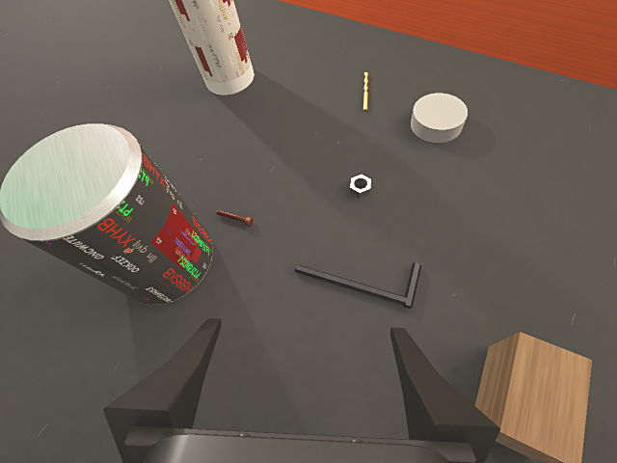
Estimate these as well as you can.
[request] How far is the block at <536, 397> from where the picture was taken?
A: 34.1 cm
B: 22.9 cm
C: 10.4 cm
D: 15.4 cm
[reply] D
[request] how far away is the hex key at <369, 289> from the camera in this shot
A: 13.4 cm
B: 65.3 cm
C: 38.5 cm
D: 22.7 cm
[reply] D
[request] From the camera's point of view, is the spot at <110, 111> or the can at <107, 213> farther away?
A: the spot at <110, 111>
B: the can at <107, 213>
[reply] A
